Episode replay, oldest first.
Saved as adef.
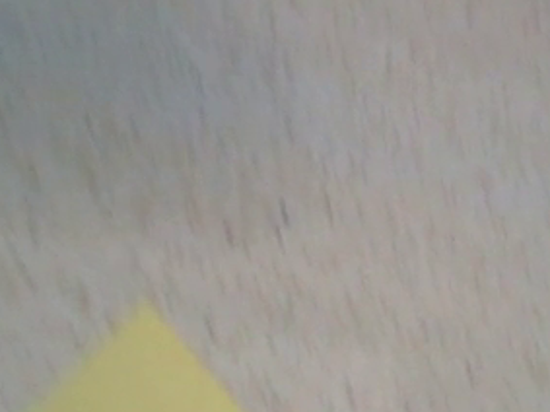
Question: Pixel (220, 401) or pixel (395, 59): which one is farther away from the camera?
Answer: Pixel (395, 59) is farther.

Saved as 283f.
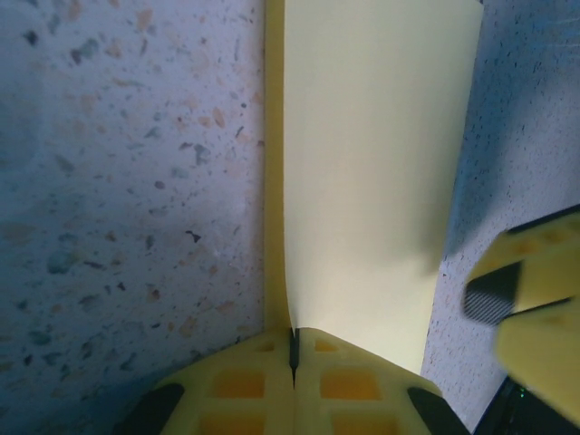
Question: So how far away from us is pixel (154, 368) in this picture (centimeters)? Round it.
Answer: It's about 7 centimeters away.

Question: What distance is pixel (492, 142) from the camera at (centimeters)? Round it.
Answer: Pixel (492, 142) sits about 17 centimeters away.

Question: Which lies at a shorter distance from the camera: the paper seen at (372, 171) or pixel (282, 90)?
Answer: Pixel (282, 90), by the look of it.

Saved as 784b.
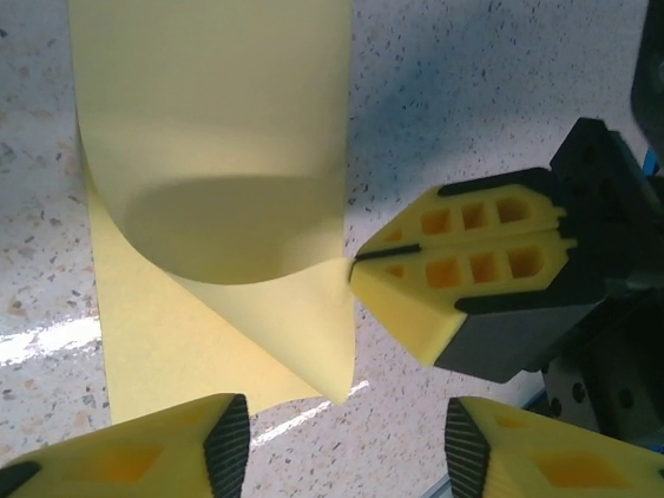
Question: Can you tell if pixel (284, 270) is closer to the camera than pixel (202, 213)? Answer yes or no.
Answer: No

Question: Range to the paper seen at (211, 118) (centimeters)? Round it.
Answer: Looks like 14 centimeters.

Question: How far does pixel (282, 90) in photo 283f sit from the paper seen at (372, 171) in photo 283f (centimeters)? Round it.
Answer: Close to 4 centimeters.

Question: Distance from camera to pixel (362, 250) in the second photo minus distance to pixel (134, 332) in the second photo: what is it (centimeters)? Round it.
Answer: Estimated 5 centimeters.

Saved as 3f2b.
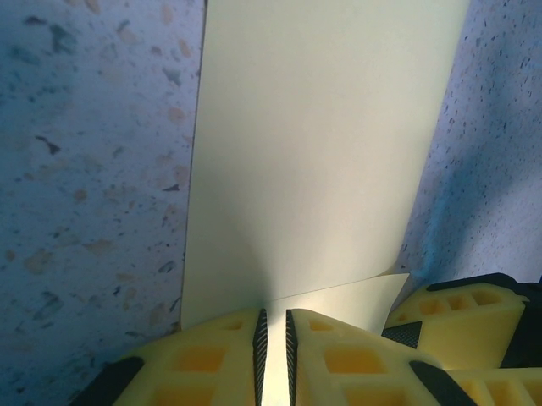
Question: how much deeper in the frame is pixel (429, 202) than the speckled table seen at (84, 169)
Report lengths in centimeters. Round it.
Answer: The gap is 9 centimeters.

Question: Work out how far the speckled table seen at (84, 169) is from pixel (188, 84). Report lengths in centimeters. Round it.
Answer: They're about 2 centimeters apart.

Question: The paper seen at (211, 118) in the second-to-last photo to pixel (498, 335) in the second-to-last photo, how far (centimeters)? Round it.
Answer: Around 11 centimeters.

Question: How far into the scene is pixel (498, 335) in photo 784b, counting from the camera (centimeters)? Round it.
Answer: It's about 13 centimeters away.

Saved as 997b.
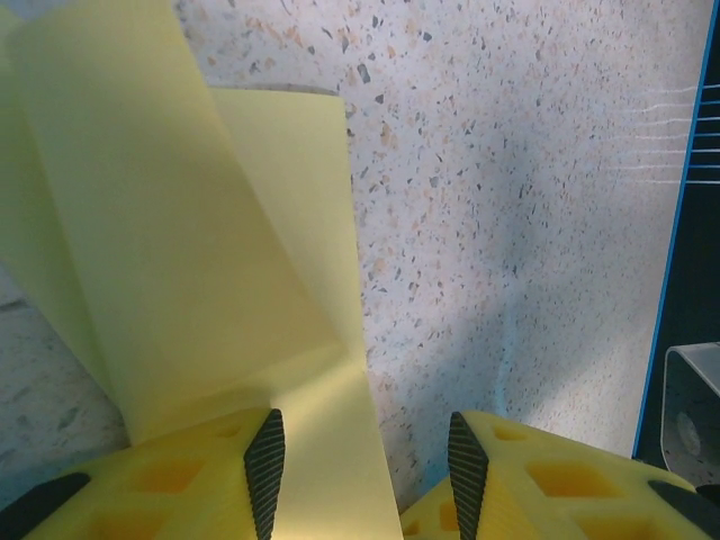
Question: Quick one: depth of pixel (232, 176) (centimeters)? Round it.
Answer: It's about 8 centimeters away.

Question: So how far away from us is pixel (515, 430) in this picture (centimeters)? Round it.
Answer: About 8 centimeters from the camera.

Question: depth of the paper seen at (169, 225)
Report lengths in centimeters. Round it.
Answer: It's 7 centimeters away.

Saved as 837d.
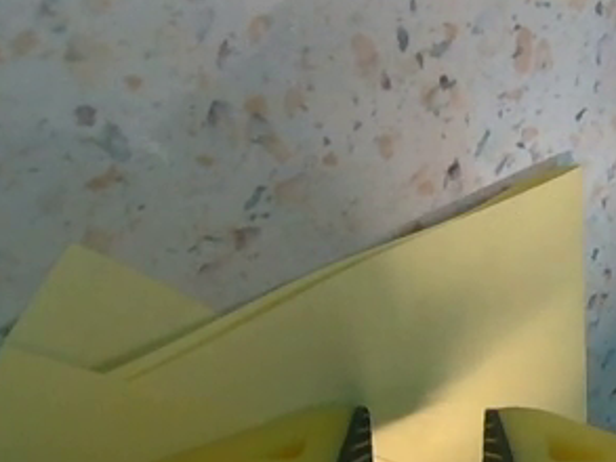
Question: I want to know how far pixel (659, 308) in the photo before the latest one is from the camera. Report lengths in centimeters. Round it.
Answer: Its depth is about 54 centimeters.

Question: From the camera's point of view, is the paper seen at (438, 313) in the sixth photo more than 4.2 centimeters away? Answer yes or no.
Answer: Yes

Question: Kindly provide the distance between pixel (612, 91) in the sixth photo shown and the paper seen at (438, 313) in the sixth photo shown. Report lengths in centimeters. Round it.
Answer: approx 4 centimeters

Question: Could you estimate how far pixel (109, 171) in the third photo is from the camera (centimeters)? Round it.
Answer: The camera is 13 centimeters from pixel (109, 171) in the third photo.

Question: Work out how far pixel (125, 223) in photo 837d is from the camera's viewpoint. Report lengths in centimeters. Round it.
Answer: Estimated at 7 centimeters.

